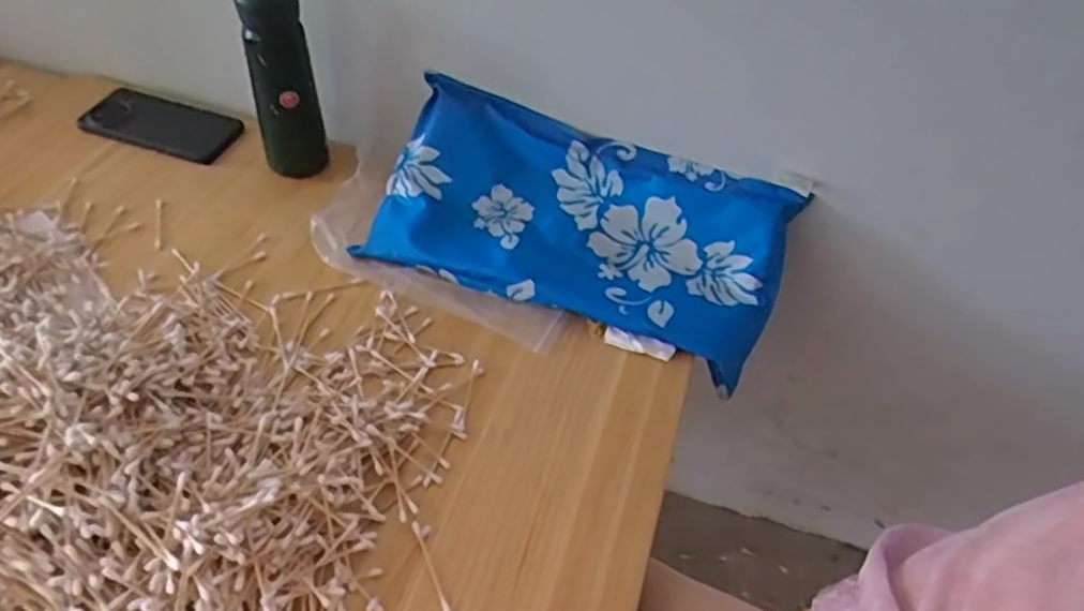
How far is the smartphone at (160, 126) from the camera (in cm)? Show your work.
Edges: (92, 107), (231, 144)
True span across the view ≈ 14.9 cm
Apparent span = √((231 - 92)² + (144 - 107)²) = 144 px
Focal length ≈ 740 px
Depth = focal length × true span / apparent span = 740 × 14.9 / 144 = 76.6 cm
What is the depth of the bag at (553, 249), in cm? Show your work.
Edges: (398, 156), (776, 299)
True span across the view ≈ 37.2 cm
Apparent span = √((776 - 398)² + (299 - 156)²) = 404 px
Depth = focal length × true span / apparent span = 740 × 37.2 / 404 = 68.1 cm
